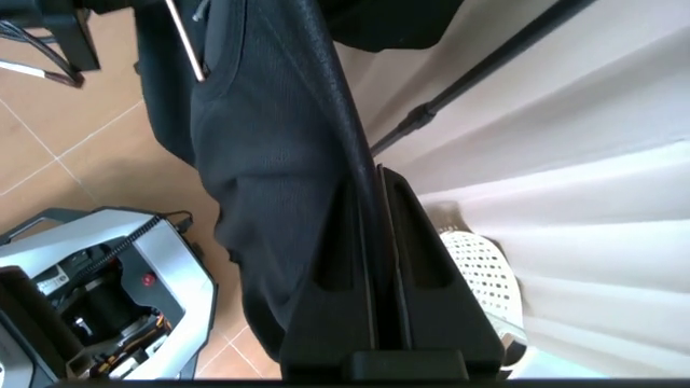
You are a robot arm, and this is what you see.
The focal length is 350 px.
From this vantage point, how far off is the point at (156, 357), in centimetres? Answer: 89 centimetres
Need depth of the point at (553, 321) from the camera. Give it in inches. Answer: 43 inches
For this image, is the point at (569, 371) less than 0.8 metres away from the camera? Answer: No
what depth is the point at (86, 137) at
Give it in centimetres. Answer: 111 centimetres
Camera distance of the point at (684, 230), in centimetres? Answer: 53 centimetres
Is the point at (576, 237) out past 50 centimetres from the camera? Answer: Yes
